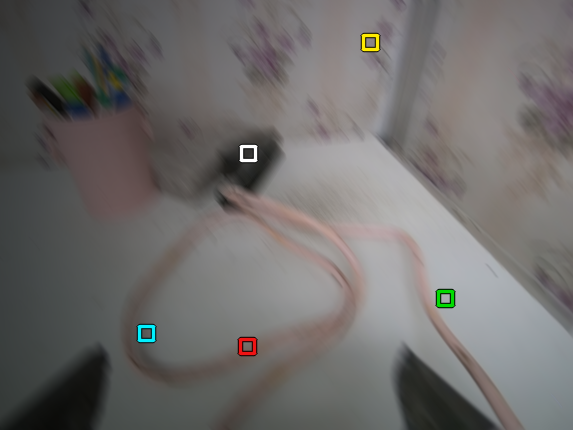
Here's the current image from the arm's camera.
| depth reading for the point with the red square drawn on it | 21.5 centimetres |
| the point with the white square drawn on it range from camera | 33.4 centimetres |
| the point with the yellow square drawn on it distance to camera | 45.6 centimetres |
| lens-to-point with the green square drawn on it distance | 25.8 centimetres |
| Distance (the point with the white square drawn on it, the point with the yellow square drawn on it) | 27.6 centimetres |
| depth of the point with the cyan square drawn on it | 21.5 centimetres |
